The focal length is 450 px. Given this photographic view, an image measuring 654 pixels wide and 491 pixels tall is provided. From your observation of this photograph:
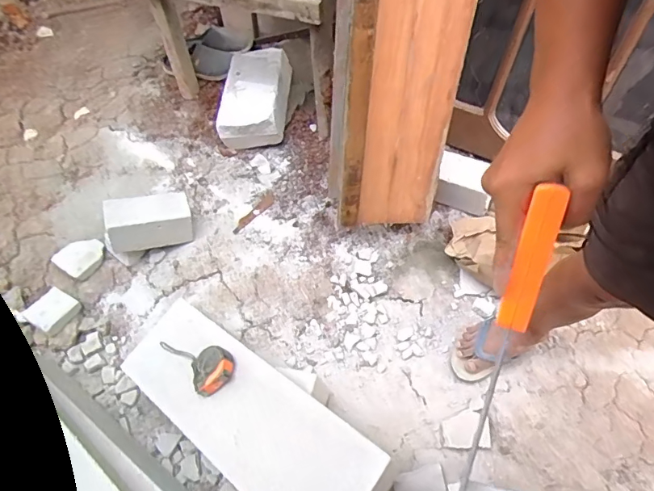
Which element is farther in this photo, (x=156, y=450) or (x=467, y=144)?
(x=467, y=144)

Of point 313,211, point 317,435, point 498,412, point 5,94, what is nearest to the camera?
point 317,435

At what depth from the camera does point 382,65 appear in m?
0.933

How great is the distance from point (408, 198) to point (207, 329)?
59.4cm

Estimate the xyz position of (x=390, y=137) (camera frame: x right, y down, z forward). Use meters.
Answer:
(0.147, -0.250, 1.051)

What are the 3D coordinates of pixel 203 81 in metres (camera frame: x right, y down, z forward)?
(-0.436, -0.579, 1.607)

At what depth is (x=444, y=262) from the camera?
127.0 cm

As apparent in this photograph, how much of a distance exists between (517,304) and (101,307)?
3.808 ft

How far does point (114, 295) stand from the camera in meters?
1.234

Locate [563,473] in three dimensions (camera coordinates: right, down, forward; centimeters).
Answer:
(50.5, 48.6, 96.7)

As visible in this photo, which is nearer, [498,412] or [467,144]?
[498,412]

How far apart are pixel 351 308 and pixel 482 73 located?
2.553 feet

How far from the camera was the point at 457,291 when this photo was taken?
122.9 centimetres

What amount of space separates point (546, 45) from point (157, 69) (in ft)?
5.338

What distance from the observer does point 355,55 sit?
2.972ft

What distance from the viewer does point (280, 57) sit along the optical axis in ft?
4.724

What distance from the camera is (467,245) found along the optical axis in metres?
1.177

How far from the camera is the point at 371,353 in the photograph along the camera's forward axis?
115.2 cm

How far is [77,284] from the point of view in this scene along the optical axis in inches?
48.59

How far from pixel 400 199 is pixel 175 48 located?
887 mm

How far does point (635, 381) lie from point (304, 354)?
775mm

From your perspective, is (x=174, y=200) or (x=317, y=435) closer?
(x=317, y=435)

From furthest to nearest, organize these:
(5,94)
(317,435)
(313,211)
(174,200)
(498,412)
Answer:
(5,94) > (313,211) > (174,200) > (498,412) > (317,435)
